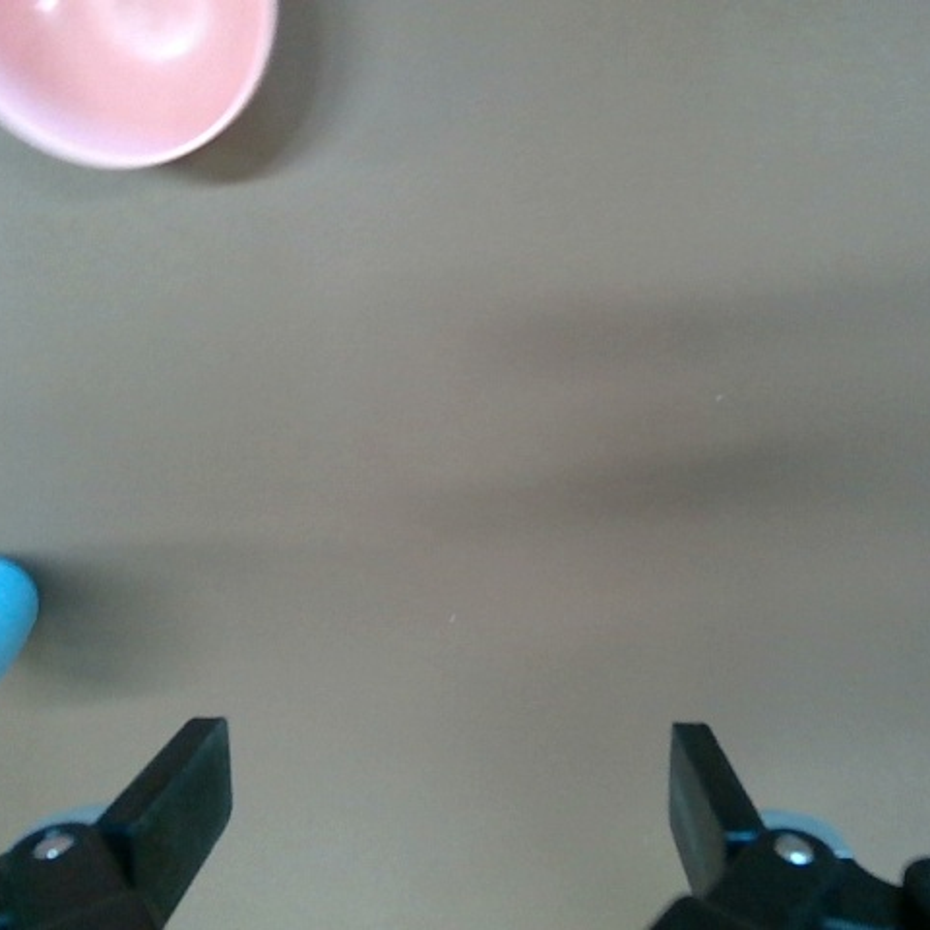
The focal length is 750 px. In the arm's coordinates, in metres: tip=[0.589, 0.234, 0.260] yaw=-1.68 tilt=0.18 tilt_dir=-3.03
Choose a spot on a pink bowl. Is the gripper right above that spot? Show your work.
Pink bowl: pixel (103, 82)
Where the gripper would land: (463, 439)
Gap right in the image ≈ -0.158 m
Gap up in the image ≈ 0.177 m
Image right, in the arm's axes = (cos(yaw), sin(yaw)) = (cos(-1.68), sin(-1.68)) = (-0.109, -0.994)
Image up, in the arm's axes = (-sin(yaw), cos(yaw)) = (0.994, -0.109)
Move = gap right × image right + gap up × image up = -0.158 × (-0.109, -0.994) + 0.177 × (0.994, -0.109) = (0.193, 0.138) m
Goal = tip + move = (0.589, 0.234) + (0.193, 0.138) = (0.782, 0.372) m
Length of the move = √(0.193² + 0.138²) = 0.237 m
Lined up (within 0.02 m)? 0.237 ≥ 0.02, so no
